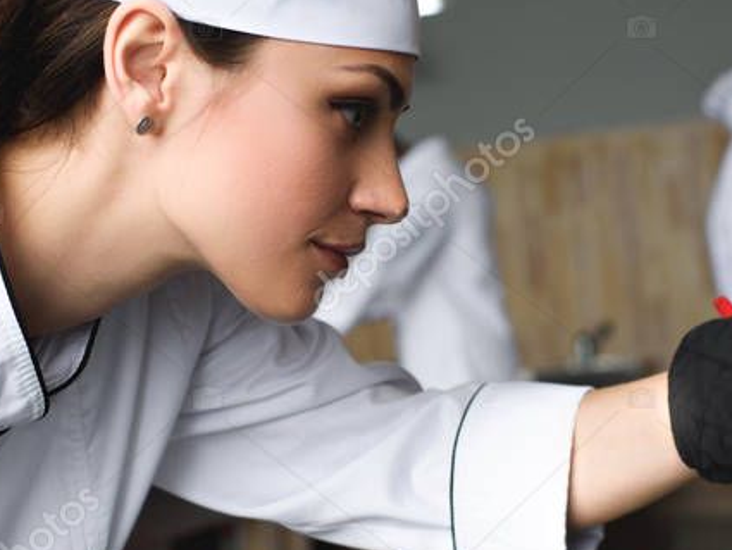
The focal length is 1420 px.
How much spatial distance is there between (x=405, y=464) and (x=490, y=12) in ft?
21.2

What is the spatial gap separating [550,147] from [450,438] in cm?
573

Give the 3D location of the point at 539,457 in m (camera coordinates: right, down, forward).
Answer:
(0.12, 0.12, 0.95)

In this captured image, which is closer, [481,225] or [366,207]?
[366,207]

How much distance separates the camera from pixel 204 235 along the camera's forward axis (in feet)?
3.04

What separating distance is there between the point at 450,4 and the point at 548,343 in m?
1.92

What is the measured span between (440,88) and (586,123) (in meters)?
0.84

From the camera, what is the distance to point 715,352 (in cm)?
72

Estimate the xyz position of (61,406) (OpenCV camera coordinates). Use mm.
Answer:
(-222, 95, 1028)

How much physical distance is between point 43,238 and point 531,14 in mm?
6511

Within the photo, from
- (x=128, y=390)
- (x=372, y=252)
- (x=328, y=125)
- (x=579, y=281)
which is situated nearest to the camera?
(x=328, y=125)

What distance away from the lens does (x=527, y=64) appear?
23.7 feet

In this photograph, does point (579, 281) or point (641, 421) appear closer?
point (641, 421)

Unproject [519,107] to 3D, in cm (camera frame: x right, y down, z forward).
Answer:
(77, -84, 719)

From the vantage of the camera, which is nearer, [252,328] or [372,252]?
[252,328]

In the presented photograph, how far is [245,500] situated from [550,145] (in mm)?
5656

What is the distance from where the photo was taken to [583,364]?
4.67 m

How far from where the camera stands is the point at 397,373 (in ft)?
3.76

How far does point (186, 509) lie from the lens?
2552 mm

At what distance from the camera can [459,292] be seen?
9.74ft

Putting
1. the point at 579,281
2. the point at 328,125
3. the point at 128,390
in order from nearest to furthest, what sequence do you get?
the point at 328,125
the point at 128,390
the point at 579,281

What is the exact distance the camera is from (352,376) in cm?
112

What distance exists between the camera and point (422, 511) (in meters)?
1.02
